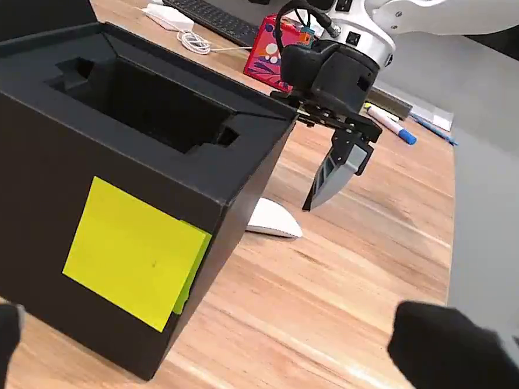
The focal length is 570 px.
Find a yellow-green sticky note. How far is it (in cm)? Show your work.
Pixel: (137, 261)
Opposite edges: (76, 228), (190, 285)
Size in the image = √((190 − 76)² + (285 − 228)²) = 127 px
True size ≈ 8.1 cm
Depth = focal length × true size / size in the image = 570 × 8.1 / 127 = 36.4 cm
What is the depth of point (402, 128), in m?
1.136
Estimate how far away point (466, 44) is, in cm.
140.0
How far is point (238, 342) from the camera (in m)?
0.454
